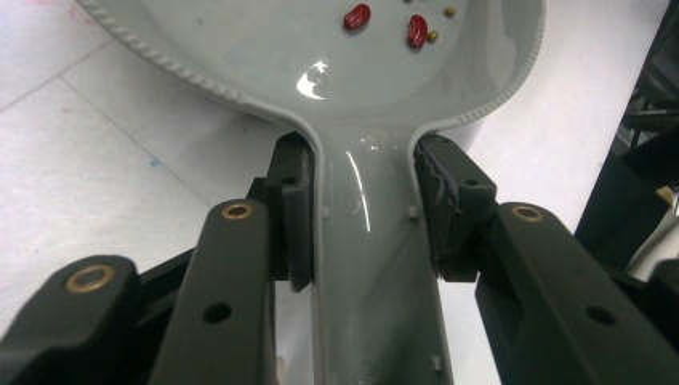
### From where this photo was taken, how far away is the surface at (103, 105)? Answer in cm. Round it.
12 centimetres

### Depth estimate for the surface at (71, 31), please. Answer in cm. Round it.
12 centimetres

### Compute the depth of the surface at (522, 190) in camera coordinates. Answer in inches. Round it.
6 inches

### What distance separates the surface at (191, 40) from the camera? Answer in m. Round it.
0.11 metres

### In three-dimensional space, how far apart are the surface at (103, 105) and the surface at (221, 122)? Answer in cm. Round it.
4 centimetres

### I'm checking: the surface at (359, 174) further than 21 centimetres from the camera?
no

